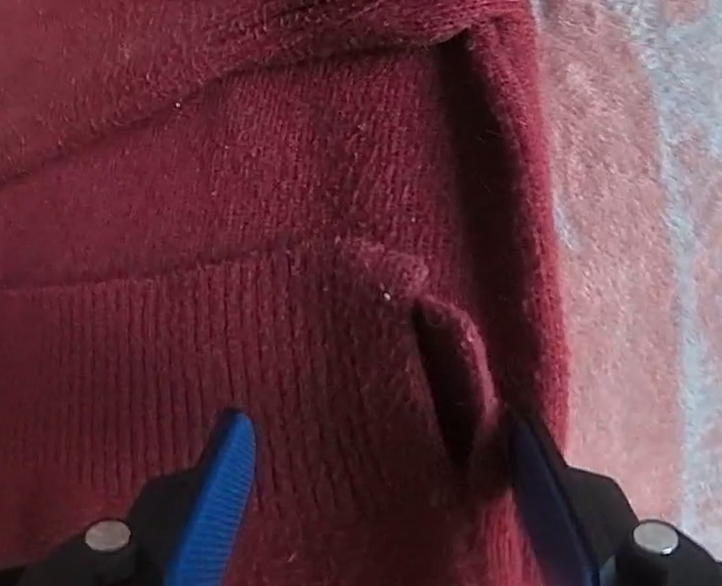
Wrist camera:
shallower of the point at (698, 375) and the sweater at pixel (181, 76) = point at (698, 375)
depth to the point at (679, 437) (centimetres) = 13
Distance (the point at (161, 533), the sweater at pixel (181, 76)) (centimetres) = 14
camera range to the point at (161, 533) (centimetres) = 8
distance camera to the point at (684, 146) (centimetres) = 14
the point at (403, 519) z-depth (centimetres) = 14
